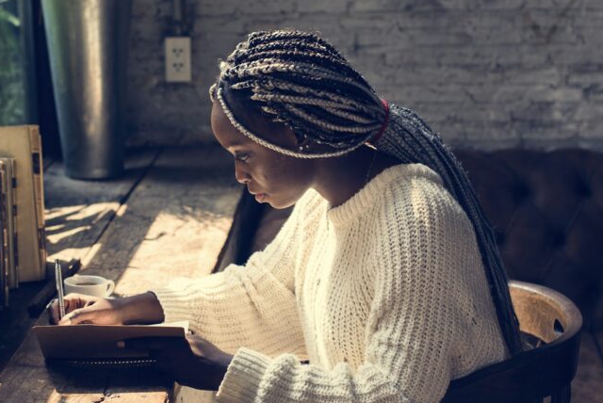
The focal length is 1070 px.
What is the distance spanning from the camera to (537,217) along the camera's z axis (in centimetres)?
305

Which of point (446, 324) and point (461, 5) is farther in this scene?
point (461, 5)

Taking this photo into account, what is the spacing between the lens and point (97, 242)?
255cm

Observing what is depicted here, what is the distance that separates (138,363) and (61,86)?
1584 millimetres

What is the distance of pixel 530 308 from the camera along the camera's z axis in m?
1.88

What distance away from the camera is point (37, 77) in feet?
11.9

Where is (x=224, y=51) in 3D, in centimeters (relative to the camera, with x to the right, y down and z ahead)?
(-26, -51, 365)

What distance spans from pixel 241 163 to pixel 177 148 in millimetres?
2082

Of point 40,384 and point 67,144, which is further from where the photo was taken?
point 67,144

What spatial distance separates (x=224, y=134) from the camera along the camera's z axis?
1.67 m

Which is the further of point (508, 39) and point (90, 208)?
point (508, 39)

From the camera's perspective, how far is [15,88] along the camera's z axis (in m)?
3.41

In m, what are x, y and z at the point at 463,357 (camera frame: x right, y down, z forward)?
(0.23, 0.22, 1.52)

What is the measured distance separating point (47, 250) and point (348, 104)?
1119 millimetres

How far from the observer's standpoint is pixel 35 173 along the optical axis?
86.3 inches

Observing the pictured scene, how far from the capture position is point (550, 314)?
1807 mm

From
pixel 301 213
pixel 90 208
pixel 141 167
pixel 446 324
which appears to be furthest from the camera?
pixel 141 167

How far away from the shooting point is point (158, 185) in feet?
10.4

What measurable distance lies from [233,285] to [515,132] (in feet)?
6.49

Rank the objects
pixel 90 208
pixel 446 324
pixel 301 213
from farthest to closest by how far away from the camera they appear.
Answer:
pixel 90 208, pixel 301 213, pixel 446 324

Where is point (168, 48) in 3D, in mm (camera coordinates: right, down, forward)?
(-452, -519, 3636)

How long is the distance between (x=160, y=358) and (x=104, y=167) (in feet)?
5.71

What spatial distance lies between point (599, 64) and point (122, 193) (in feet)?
5.46
